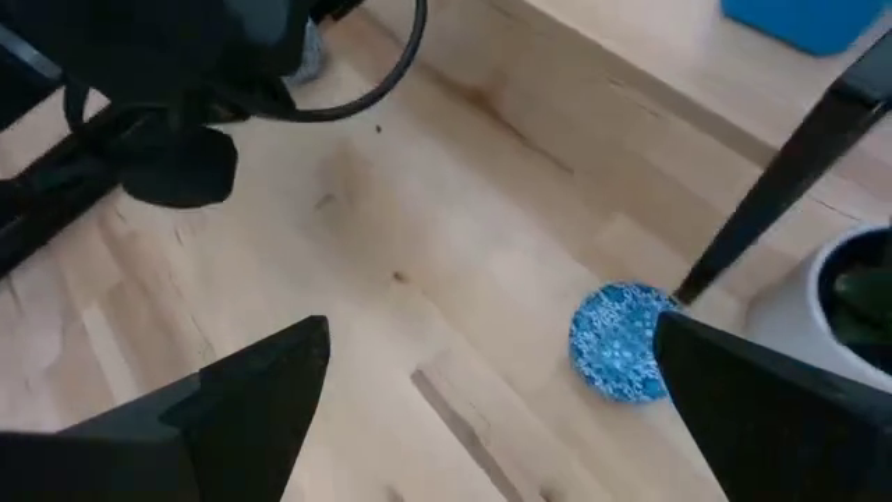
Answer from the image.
If the gripper's lateral error is its position minus the shelf leg at 781,183's, with leftward positive in the camera view, is that error positive or negative?
positive

In a left-to-right scan of the image, is the shelf leg at 781,183 met before or after the midpoint?
after

